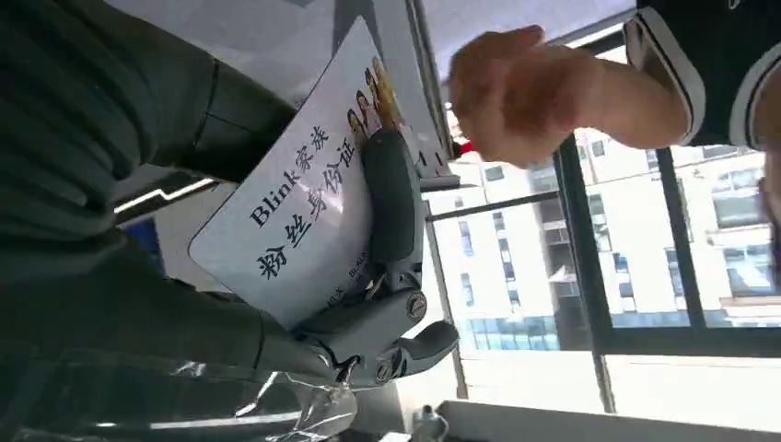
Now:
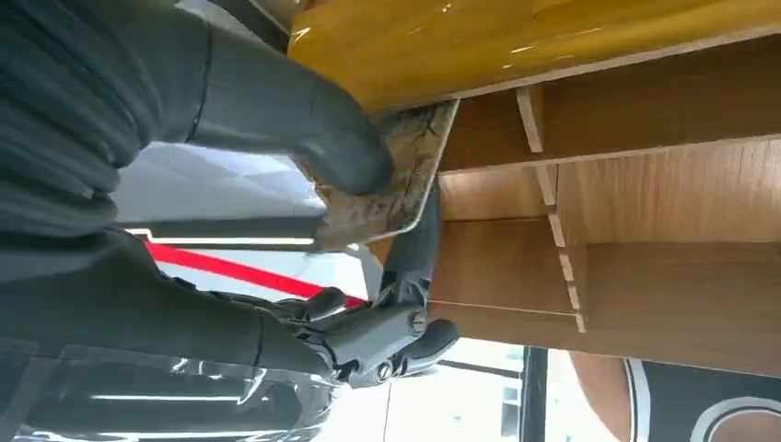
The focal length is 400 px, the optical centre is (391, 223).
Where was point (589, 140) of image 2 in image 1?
out of view
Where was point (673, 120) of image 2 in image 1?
out of view
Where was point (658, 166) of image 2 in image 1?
out of view
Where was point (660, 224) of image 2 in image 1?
out of view
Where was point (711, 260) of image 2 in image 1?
out of view
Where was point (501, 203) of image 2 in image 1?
out of view
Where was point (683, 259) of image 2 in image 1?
out of view
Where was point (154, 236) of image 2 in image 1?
[166, 192]
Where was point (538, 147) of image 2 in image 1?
out of view
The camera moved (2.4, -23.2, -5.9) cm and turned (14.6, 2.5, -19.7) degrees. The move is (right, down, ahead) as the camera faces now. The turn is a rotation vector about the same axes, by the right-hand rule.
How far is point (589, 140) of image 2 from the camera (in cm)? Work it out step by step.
Match in image 1: out of view, so can't triangulate
Depth ≈ 12.1 cm
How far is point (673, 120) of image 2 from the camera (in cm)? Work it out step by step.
Match in image 1: out of view, so can't triangulate
Depth ≈ 11.0 cm
